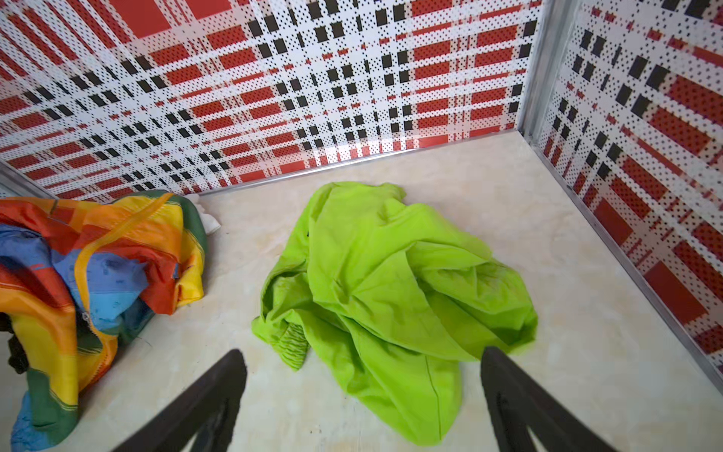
the point at [315, 96] range from camera	0.54 m.
true distance the point at [339, 84] to the point at [377, 191]	0.27 m.
straight-line distance the point at [315, 96] to the point at [91, 144]	0.53 m.
camera range to the point at [230, 158]	0.64 m.
depth to the point at [185, 410]	0.07 m.
farther of the point at [628, 402] and the point at [339, 84]	The point at [339, 84].
depth to the point at [377, 191]	0.39 m.
the point at [91, 144] depth (from camera)	0.58 m.
